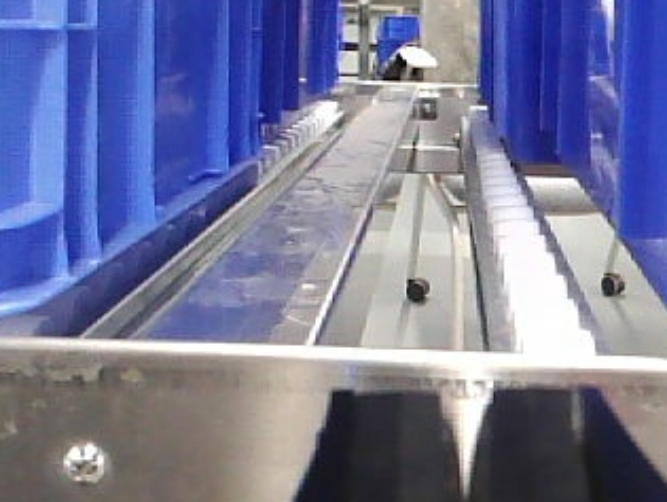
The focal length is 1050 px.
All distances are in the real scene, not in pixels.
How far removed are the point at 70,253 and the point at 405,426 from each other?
10.36 inches

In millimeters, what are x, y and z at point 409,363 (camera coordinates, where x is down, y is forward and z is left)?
(27, 251, -18)

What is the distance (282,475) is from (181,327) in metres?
0.08

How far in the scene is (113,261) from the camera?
14.79 inches

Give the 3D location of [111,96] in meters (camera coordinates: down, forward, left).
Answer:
(-0.055, 0.376, 0.077)

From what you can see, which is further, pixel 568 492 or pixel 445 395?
pixel 445 395

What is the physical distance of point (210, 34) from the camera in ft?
1.74

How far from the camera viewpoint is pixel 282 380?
0.25m

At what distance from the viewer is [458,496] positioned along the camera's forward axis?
0.304ft

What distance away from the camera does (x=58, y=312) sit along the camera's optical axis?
0.33 meters

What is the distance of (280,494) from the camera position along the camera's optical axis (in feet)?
0.82

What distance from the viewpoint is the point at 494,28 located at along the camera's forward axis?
0.76 m

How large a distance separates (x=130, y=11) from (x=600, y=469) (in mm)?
325

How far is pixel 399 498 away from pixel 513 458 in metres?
0.01

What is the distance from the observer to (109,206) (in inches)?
15.08

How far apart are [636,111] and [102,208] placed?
0.19m

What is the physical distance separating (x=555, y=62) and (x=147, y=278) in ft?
1.04

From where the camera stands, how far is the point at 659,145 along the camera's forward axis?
0.36 meters

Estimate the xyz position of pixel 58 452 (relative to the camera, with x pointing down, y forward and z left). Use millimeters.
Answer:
(45, 249, 61)
